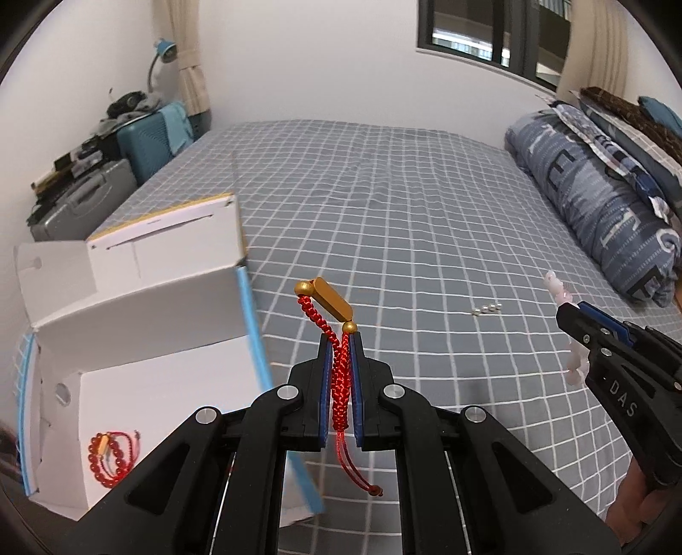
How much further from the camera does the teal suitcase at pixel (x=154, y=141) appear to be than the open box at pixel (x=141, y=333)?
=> Estimated 20in.
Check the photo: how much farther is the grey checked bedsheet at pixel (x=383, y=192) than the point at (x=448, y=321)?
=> Looks like 12in.
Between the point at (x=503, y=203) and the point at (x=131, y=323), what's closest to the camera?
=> The point at (x=131, y=323) is closer.
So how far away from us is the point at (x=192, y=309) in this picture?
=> Close to 10in.
